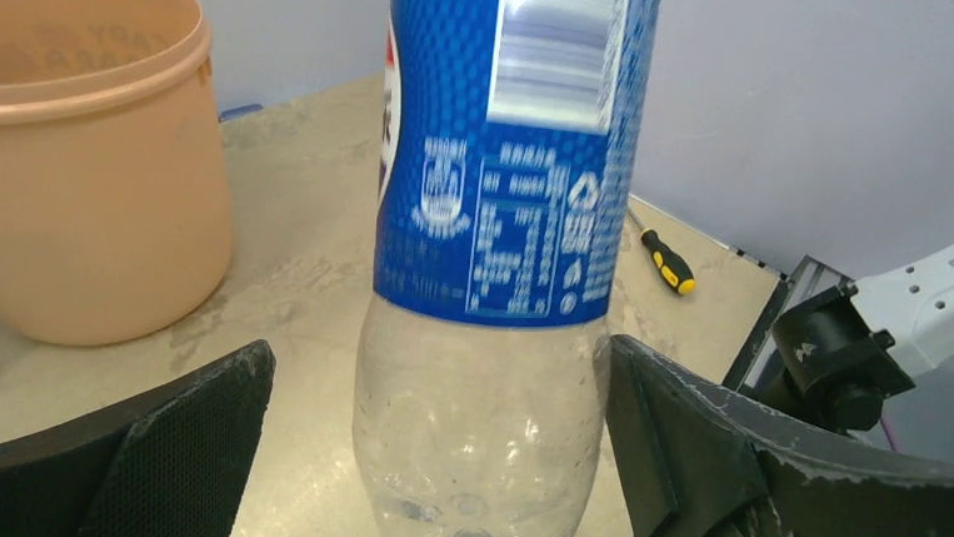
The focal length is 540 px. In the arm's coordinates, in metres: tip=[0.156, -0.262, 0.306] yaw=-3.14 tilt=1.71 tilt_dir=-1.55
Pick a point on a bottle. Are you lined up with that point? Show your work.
Bottle: pixel (524, 26)
Going straight down, the gripper lands at: (443, 345)
Gap right in the image ≈ 0.005 m
Gap up in the image ≈ 0.001 m
Image right, in the arm's axes = (cos(yaw), sin(yaw)) = (cos(-3.14), sin(-3.14)) = (-1.000, -0.002)
Image up, in the arm's axes = (-sin(yaw), cos(yaw)) = (0.002, -1.000)
Move = gap right · image right + gap up · image up = 0.005 · (-1.000, -0.002) + 0.001 · (0.002, -1.000) = (-0.005, -0.001) m
Goal = tip + move = (0.156, -0.262) + (-0.005, -0.001) = (0.151, -0.263) m
Distance to move = √((-0.005)² + (-0.001)²) = 0.005 m
Lined up (within 0.02 m)? 0.005 < 0.02, so yes
